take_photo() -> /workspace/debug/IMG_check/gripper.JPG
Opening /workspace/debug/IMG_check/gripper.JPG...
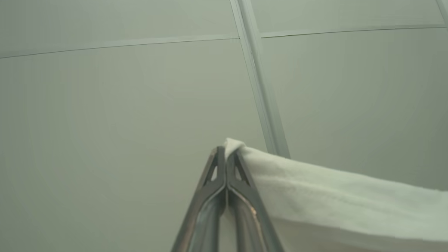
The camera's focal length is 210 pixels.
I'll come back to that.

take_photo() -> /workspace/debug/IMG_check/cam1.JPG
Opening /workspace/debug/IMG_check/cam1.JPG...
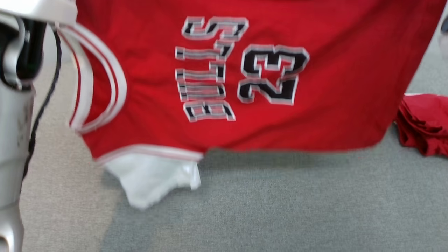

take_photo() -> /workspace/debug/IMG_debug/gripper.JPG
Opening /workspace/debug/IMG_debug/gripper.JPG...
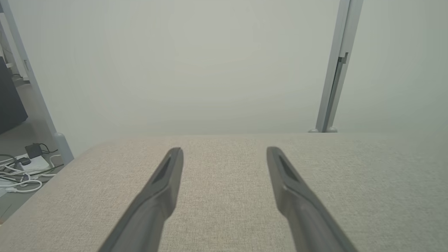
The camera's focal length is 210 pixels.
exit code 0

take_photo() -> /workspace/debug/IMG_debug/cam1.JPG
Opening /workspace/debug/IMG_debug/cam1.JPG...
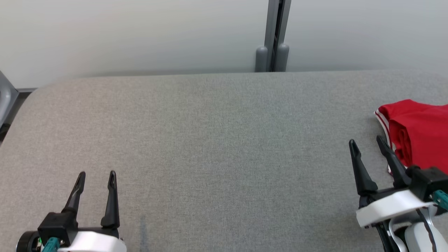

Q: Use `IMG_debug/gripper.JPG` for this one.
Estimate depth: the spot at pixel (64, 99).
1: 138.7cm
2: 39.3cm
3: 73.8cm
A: 3: 73.8cm
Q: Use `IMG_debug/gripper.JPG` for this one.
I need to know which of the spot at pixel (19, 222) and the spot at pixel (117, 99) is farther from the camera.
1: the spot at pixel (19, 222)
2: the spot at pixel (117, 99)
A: 2: the spot at pixel (117, 99)
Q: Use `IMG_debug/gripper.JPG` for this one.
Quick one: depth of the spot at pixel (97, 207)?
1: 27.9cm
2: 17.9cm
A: 1: 27.9cm
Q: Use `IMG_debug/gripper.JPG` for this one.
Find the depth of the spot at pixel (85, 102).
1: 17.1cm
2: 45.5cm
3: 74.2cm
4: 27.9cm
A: 3: 74.2cm
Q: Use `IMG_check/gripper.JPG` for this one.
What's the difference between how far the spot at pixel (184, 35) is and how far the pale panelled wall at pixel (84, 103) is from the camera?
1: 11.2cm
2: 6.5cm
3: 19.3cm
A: 2: 6.5cm
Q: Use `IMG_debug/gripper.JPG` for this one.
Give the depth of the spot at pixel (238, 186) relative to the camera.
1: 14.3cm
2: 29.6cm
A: 2: 29.6cm
